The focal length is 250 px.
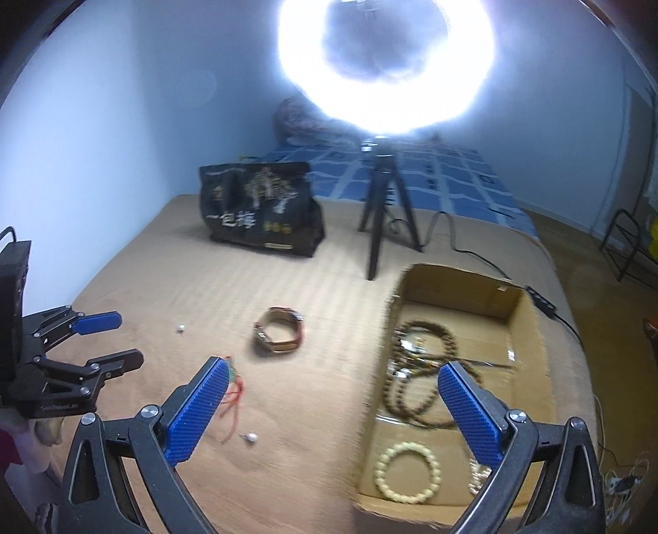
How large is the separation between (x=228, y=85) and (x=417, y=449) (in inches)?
42.67

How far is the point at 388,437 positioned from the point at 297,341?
0.14 meters

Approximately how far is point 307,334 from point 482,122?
62.39 inches

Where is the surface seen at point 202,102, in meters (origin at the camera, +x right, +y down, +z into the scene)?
(-0.419, -0.597, 0.579)

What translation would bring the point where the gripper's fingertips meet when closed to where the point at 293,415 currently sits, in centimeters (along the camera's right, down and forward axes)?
(-3.9, 9.4, 9.9)

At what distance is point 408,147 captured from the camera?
37.06 inches

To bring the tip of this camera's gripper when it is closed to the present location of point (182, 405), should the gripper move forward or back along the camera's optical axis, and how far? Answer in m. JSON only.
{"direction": "back", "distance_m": 0.060}

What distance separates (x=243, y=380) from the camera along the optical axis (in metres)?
0.26

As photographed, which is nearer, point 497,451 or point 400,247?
point 497,451

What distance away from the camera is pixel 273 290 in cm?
35.9

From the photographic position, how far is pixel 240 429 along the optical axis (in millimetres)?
215

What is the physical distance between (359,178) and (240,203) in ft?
1.39

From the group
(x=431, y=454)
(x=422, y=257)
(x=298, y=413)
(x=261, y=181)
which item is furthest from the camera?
(x=422, y=257)

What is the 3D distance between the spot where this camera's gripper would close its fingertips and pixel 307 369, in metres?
0.15

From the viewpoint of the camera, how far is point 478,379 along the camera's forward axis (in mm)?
231

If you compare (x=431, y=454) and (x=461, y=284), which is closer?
(x=431, y=454)

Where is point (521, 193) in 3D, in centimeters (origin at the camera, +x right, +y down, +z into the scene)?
(126.7, -61.7, 125.3)

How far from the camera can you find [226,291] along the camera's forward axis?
36.1cm

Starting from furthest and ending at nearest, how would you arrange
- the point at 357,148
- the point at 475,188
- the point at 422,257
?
1. the point at 357,148
2. the point at 475,188
3. the point at 422,257

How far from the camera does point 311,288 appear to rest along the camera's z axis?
1.175 feet

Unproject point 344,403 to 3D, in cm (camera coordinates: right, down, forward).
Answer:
(1.3, 12.0, 23.6)

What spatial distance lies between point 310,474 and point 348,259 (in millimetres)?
313

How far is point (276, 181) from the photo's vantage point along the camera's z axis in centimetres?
35.9

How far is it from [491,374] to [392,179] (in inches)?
11.18

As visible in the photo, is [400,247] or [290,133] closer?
[400,247]

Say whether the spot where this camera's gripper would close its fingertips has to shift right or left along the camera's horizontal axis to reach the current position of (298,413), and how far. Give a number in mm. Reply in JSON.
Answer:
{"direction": "left", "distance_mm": 34}

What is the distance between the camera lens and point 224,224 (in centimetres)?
42.8
